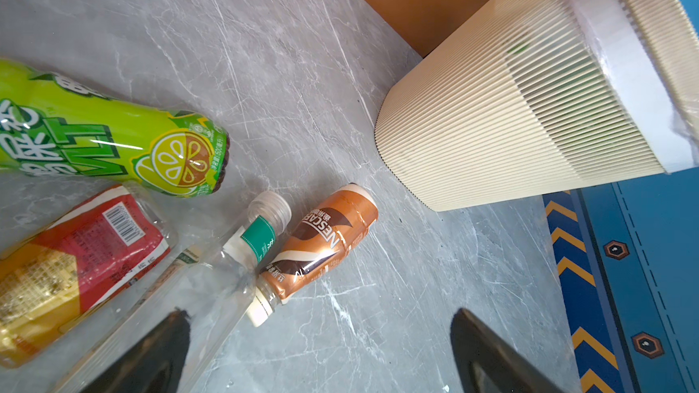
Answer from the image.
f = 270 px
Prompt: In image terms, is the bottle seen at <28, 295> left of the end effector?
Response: yes

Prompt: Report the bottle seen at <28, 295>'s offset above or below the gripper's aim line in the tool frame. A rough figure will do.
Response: 3 cm down

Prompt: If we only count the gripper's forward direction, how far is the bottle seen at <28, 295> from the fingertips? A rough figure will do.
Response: about 4 cm

